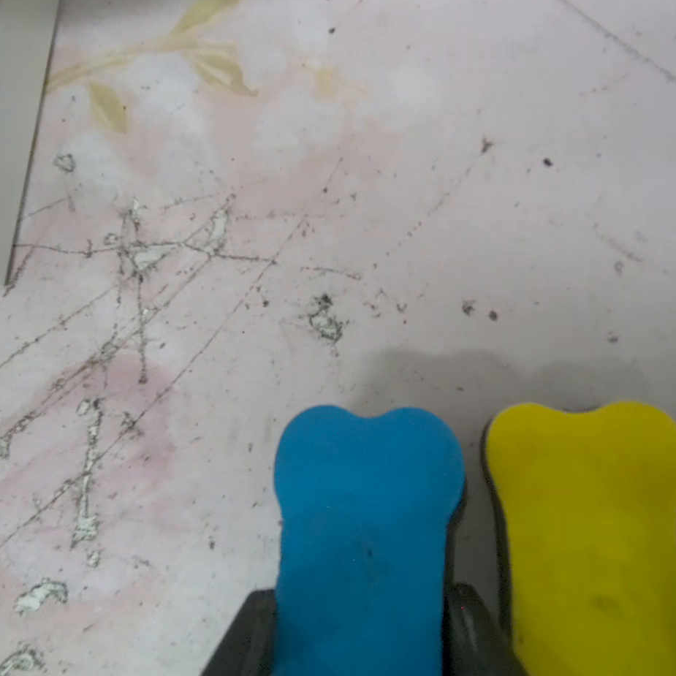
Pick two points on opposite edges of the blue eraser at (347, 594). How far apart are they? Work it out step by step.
Real span: about 3.0 cm
Edge pixels: (275, 592), (443, 597)
Span in the image = sqrt((443 - 275)^2 + (597 - 592)^2) = 168 px
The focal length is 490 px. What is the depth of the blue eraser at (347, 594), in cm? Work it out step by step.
Depth = focal length * real span / span in the image = 490 * 3.0 / 168 = 8.8 cm
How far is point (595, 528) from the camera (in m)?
0.09
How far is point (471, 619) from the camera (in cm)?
8.2
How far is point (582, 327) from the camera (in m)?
0.12
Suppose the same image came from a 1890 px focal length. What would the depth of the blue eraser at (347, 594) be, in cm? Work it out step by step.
Depth = focal length * real span / span in the image = 1890 * 3.0 / 168 = 33.8 cm
